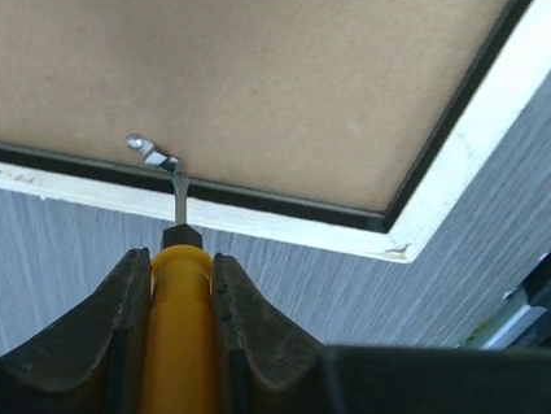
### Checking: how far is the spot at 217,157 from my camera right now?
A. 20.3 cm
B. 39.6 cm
A

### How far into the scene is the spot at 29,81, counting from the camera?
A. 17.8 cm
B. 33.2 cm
A

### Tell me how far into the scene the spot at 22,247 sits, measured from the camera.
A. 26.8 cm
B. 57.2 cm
A

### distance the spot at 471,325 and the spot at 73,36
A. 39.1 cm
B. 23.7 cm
B

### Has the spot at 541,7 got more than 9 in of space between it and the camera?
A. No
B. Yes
A

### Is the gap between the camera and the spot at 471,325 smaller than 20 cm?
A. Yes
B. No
B

